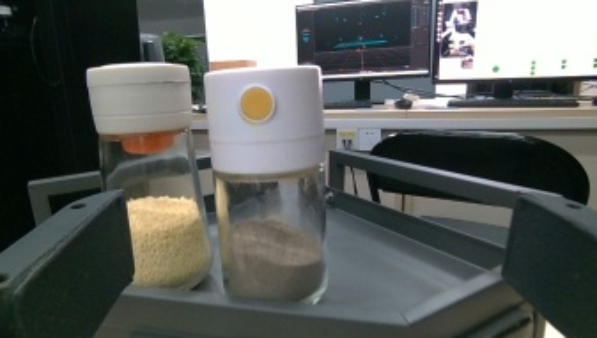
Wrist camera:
Find a desk. Give the pixel, then the depth in m.
[422, 117], 1.5 m
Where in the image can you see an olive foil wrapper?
I don't see an olive foil wrapper.
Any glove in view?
No
